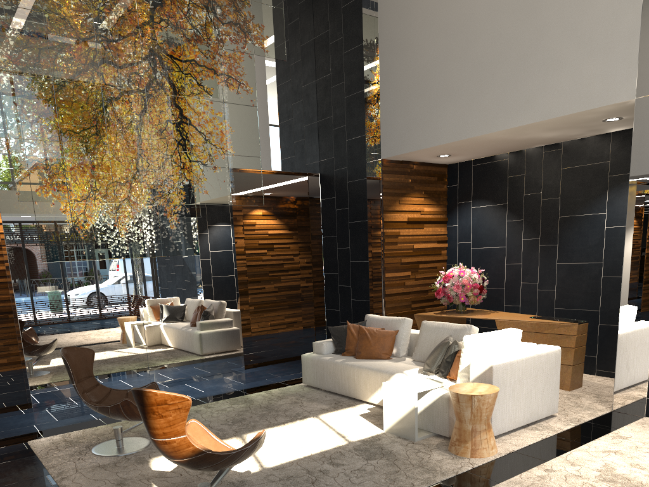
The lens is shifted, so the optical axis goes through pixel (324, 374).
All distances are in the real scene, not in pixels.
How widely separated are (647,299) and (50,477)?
528cm

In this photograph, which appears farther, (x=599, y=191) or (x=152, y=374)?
(x=152, y=374)

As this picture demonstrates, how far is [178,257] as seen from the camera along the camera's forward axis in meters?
7.17

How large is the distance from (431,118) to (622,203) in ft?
7.79

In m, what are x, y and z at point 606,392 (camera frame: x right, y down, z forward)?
(3.07, 0.19, 5.95)

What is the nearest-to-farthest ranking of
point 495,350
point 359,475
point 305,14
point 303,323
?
point 359,475, point 495,350, point 305,14, point 303,323

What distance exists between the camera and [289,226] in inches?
453

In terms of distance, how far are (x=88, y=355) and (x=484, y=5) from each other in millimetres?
5324

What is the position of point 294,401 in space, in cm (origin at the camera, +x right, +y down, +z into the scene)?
(-34, 29, 615)

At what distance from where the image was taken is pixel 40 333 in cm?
632

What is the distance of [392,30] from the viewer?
6716 mm

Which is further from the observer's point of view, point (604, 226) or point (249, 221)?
point (249, 221)

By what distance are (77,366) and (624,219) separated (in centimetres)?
594

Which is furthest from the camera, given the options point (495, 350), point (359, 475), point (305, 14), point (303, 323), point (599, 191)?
point (303, 323)

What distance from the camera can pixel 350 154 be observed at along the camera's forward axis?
7.68m

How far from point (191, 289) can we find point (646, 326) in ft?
17.4

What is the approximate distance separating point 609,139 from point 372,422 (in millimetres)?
4229

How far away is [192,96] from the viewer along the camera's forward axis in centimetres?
605

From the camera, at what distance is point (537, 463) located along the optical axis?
13.6 feet

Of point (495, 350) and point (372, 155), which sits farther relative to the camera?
point (372, 155)

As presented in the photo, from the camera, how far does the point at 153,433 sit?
123 inches

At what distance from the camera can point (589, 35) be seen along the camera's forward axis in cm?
492

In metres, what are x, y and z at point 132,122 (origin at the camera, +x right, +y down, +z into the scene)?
(-2.01, -2.64, 5.72)
